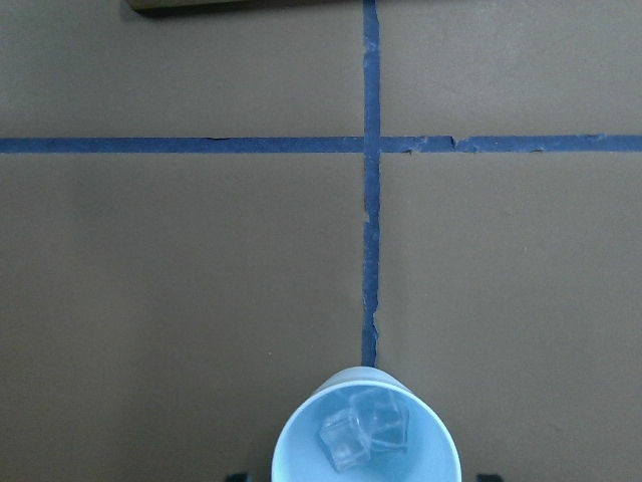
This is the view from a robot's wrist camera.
1. Find the distance between point x=181, y=83 and point x=306, y=201. [cm] Reply in plain English.
The estimated distance from point x=306, y=201 to point x=181, y=83 is 10.9 centimeters.
2. Find the distance between point x=388, y=367 and point x=38, y=435. [cm] Reply in plain English.
The estimated distance from point x=38, y=435 to point x=388, y=367 is 21.7 centimeters.
3. Find the distance between point x=224, y=64 and point x=476, y=178. [cm] Reply in plain English.
The estimated distance from point x=476, y=178 to point x=224, y=64 is 17.0 centimeters.
4. Camera-to-point x=476, y=178 range? [cm] Reply in plain English.
Point x=476, y=178 sits 27.5 centimeters from the camera.
5. Looking at this photo, what's the depth of point x=306, y=201? [cm] Reply in plain English.
The distance between the lens and point x=306, y=201 is 28.1 centimeters.
6. depth of point x=393, y=67
[cm] Reply in plain English.
From the lens, point x=393, y=67 is about 28.3 centimeters away.
